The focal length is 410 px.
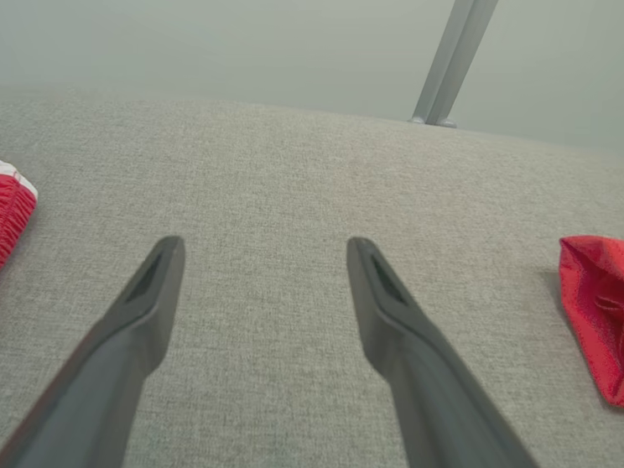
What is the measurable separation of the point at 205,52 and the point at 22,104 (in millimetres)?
388

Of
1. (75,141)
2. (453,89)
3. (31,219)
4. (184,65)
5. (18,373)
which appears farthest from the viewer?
(453,89)

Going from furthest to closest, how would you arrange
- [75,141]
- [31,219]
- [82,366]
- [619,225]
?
[619,225]
[75,141]
[31,219]
[82,366]

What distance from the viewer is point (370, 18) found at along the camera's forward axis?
640 millimetres

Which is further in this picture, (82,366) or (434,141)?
(434,141)

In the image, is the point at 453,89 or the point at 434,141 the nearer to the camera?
the point at 434,141

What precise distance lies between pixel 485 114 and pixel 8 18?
32.04 inches

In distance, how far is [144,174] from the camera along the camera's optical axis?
0.243 meters

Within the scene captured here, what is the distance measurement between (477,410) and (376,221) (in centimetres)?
18.8

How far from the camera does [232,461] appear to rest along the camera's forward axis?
139mm

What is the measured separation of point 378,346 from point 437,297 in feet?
0.446

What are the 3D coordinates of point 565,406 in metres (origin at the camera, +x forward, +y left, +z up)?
(0.186, -0.107, -0.073)

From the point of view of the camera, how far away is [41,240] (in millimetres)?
188

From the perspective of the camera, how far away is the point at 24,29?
53.6cm

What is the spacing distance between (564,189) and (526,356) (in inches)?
7.28

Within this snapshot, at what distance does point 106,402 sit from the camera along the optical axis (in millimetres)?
64

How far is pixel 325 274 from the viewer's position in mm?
211

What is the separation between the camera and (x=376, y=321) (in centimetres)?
8.9

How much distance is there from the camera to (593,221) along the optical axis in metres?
0.304

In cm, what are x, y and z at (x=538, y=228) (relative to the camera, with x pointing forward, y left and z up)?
(28.3, -14.4, 0.4)

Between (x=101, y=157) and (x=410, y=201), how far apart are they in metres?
0.203

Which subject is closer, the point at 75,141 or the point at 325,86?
the point at 75,141

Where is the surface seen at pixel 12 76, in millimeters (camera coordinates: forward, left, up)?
(574, 467, 248)
